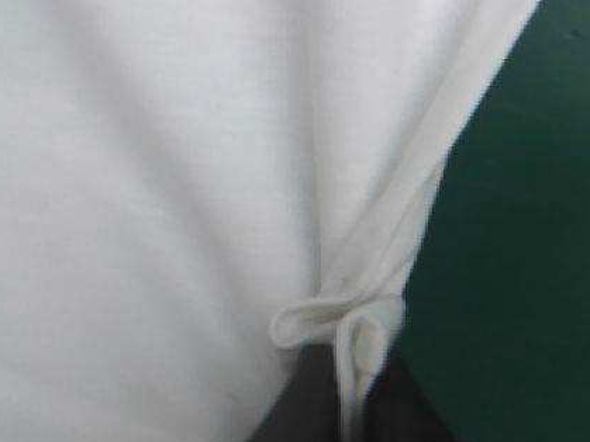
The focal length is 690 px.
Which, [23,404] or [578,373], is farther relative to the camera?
[23,404]

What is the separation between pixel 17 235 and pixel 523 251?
11.5cm

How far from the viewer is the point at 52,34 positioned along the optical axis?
146 millimetres

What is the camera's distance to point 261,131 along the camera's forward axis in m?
0.14

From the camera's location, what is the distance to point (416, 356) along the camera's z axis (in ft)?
0.52

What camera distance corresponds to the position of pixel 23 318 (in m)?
0.18

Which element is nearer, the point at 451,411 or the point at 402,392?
the point at 402,392

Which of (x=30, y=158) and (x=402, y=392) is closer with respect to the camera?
(x=402, y=392)

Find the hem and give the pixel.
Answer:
[338,323]

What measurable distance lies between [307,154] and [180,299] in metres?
0.05

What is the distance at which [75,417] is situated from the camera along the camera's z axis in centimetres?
18.6

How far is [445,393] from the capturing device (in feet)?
0.53

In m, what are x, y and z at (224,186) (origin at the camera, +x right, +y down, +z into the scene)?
(-0.015, -0.007, 0.147)

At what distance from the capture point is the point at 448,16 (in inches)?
4.89

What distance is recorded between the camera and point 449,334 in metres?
0.15

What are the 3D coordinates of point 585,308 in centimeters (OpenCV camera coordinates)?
(6.2, 1.9, 14.5)

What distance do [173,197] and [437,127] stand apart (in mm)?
59

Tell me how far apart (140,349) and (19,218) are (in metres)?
0.04
